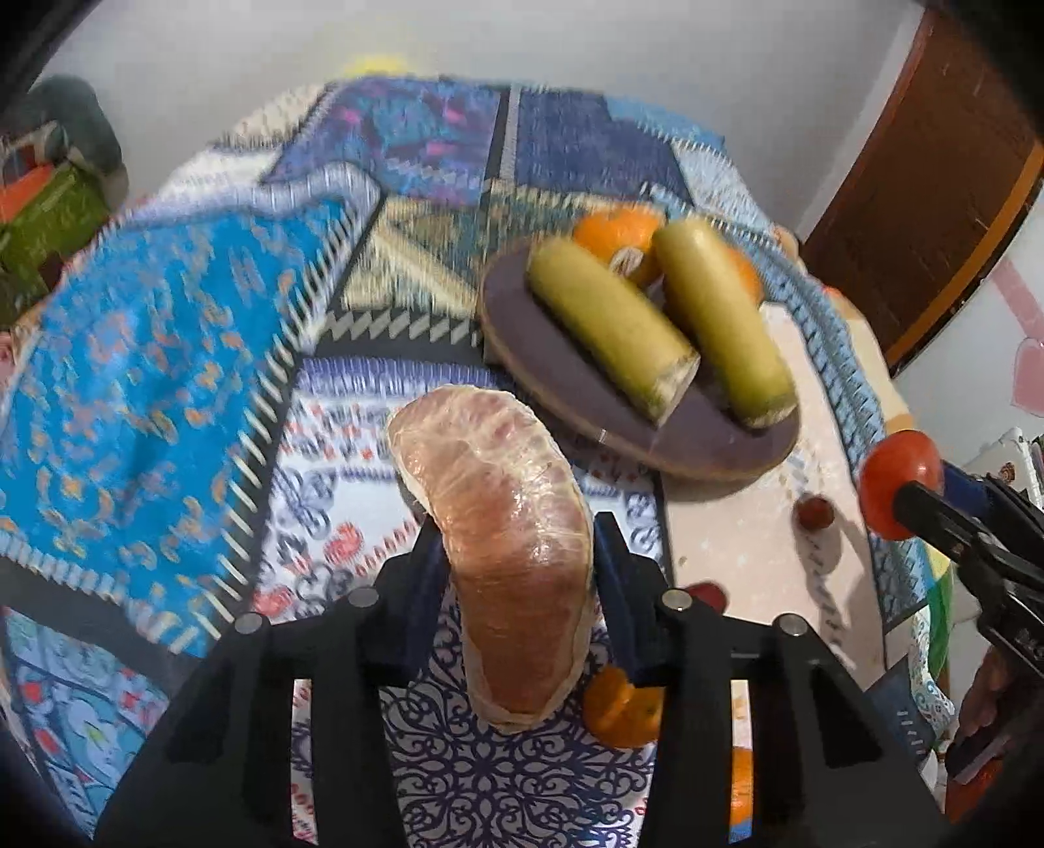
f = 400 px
toward the large peeled pomelo segment, the camera-relative depth direction for the plate at x=575, y=379: closer
The vertical direction in the picture that takes the large peeled pomelo segment to the plate at x=575, y=379 is up.
